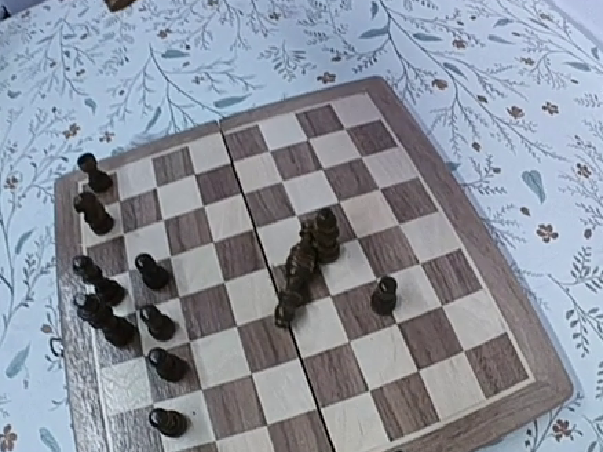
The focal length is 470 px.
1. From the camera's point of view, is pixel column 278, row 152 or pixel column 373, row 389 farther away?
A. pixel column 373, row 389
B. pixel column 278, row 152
B. pixel column 278, row 152
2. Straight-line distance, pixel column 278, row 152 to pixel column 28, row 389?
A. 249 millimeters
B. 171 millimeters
A. 249 millimeters
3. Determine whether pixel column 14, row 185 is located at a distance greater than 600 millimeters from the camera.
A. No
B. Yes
A. No
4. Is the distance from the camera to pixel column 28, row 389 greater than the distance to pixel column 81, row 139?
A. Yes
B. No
B. No
